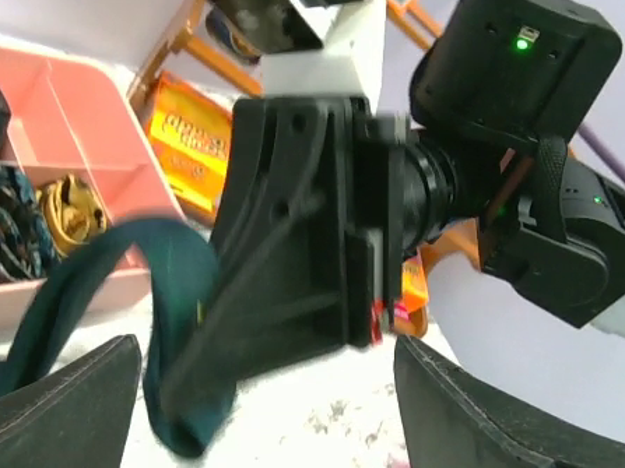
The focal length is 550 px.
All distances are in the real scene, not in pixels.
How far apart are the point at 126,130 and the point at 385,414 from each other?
443 mm

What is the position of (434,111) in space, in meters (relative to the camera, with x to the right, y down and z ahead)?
(0.055, -0.055, 0.255)

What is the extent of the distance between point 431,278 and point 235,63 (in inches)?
21.47

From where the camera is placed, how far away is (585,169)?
30.4cm

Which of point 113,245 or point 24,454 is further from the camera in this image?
point 113,245

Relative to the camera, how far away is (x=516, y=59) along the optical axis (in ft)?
0.77

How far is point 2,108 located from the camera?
431 mm

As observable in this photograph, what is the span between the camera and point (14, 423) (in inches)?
3.23

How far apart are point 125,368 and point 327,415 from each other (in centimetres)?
50.1

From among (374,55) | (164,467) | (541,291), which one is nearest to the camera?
(374,55)

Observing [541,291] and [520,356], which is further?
[520,356]

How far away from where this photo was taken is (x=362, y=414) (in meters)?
0.64

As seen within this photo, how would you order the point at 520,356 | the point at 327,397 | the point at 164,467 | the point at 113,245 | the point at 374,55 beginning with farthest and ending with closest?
the point at 520,356, the point at 327,397, the point at 164,467, the point at 374,55, the point at 113,245

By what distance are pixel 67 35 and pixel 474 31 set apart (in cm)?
55.7

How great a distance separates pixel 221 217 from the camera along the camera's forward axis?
214mm

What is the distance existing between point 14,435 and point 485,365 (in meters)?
0.91

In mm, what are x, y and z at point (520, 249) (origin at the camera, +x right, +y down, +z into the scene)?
(98, 8, 263)

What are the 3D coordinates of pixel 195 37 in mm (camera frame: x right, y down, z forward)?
(-113, -188, 534)

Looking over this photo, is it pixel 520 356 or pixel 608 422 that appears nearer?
pixel 608 422

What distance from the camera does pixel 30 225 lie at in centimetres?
41.0

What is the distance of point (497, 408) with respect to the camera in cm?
9.1

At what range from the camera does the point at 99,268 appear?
18.1 centimetres

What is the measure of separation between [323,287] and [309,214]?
30 millimetres
